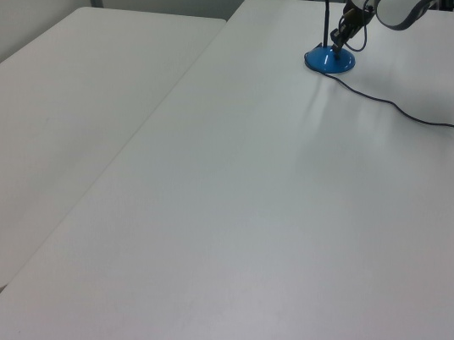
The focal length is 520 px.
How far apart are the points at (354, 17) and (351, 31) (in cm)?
5.7
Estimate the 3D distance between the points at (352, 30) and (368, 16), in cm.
6.4
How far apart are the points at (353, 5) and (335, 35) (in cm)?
8.6
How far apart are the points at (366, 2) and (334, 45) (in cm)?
18.9
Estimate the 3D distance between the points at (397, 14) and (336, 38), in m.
0.240
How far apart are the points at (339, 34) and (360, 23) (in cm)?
5.9
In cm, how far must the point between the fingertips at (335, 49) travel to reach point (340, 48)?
1.8
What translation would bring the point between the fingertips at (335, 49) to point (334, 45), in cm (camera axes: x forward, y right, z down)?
-2.6, -0.8, -0.7
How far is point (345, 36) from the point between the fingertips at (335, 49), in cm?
7.2
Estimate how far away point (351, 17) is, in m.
1.275
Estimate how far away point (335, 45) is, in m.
1.385
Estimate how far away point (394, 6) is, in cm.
107.7
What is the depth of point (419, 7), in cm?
105.7
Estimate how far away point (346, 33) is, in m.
1.328
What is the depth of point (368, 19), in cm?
127.1
